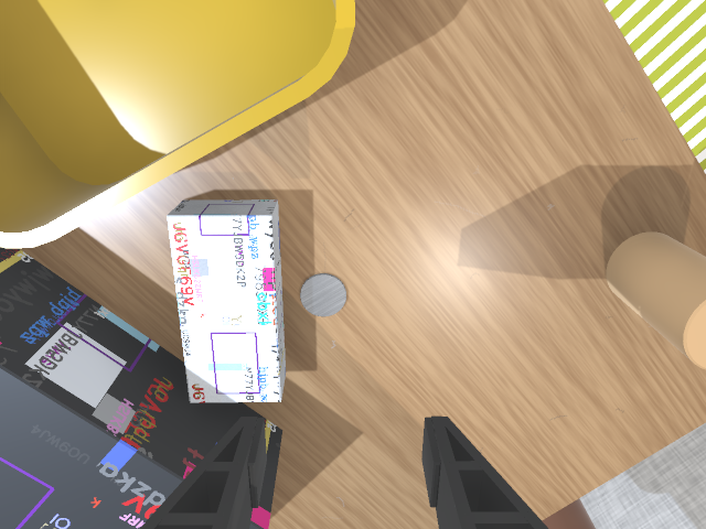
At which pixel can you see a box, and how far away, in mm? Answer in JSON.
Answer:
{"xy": [230, 299], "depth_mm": 252}

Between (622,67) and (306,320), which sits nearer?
(622,67)

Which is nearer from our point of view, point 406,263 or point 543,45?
point 543,45

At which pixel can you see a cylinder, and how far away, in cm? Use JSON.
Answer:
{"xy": [664, 289], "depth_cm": 23.4}

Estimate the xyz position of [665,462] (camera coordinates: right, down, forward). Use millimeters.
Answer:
(346, 219, 610)

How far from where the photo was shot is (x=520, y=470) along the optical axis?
32.8cm

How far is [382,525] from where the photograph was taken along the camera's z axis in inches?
13.41

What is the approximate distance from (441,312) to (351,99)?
0.117 metres

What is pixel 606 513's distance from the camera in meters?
0.621

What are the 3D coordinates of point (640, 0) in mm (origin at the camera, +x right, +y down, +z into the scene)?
(124, -114, 237)

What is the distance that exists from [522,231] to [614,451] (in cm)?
15.3

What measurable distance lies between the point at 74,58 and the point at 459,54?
167 mm

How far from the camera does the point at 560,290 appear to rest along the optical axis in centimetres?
28.6

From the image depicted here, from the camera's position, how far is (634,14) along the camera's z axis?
23.9 centimetres

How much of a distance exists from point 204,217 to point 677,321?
0.657 feet

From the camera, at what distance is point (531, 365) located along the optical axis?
30.2 centimetres

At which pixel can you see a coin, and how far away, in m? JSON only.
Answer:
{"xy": [323, 294], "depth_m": 0.281}

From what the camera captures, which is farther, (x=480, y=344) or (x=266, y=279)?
(x=480, y=344)

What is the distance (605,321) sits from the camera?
0.293 metres

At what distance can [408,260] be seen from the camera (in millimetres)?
278
